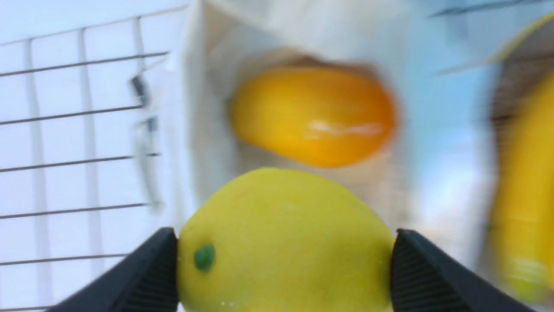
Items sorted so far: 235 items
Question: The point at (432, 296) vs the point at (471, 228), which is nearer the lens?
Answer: The point at (432, 296).

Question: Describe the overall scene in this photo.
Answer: Dark gripper fingers at the bottom edge are around a rounded yellow item with a small green spot. Behind it, a yellow-orange item sits in a whitish container, with another yellow item in a container on the right. A white surface with a grid of dark lines is on the left, and much of the picture is blurry.

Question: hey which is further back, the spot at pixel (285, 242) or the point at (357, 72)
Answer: The point at (357, 72).

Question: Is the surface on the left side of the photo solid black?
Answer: No, it is white with a grid of darker lines.

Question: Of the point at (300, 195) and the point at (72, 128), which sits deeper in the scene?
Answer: The point at (72, 128).

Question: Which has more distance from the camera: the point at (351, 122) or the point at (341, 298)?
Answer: The point at (351, 122).

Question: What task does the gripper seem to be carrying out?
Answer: Picking or placing produce-like items

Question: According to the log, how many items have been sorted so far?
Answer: So far, 235 items have been sorted.

